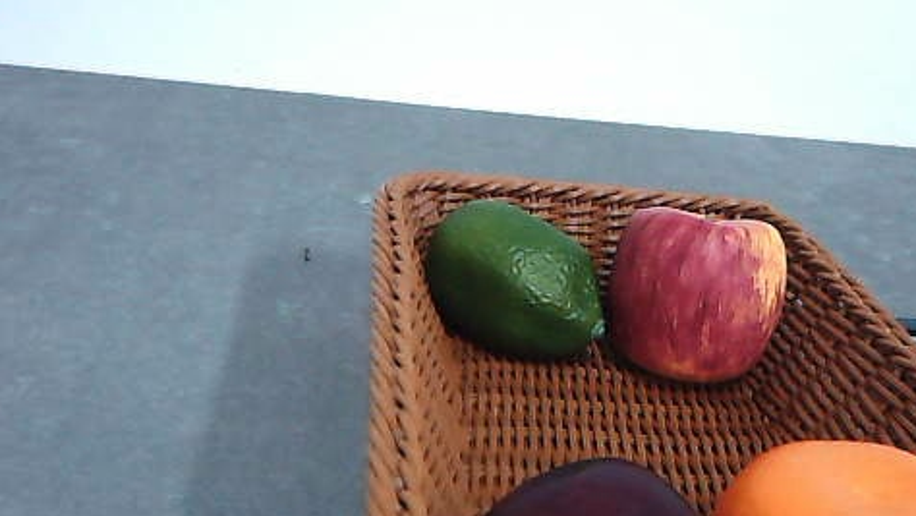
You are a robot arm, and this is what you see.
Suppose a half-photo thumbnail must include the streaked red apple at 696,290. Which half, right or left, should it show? Right
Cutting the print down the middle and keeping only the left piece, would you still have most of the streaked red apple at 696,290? No
